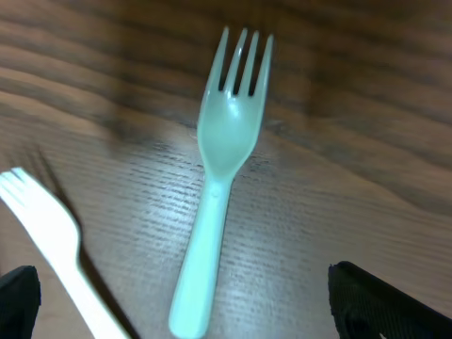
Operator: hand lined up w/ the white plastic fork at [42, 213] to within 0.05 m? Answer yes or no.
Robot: no
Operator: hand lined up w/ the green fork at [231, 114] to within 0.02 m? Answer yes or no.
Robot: no
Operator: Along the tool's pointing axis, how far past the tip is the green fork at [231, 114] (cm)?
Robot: I'd say 5.3 cm.
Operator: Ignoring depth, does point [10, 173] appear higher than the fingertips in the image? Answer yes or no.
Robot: Yes.
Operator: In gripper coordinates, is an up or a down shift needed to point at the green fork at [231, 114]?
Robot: Go up.
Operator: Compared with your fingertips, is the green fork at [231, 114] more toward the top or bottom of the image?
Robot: The green fork at [231, 114] is closer to the top edge than the fingertips.
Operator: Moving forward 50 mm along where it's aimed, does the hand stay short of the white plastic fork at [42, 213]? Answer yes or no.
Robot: yes
